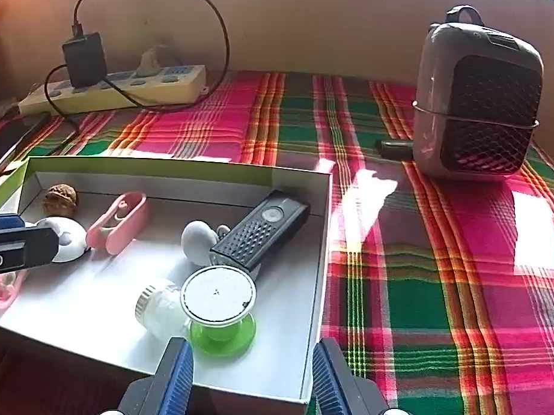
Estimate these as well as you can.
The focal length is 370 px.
Q1. Distance, the white lid near (220, 293) to the power strip near (176, 84)? Use cm.
A1. Just about 31.1 cm.

Q2. How far is it from the small heater near (480, 78) over to the shallow green-rimmed box near (76, 307)? Use cm.
A2. It comes to 31.6 cm.

Q3. Give the depth of the power strip near (176, 84) relative to the camera. Use cm.
A3. The camera is 38.3 cm from the power strip near (176, 84).

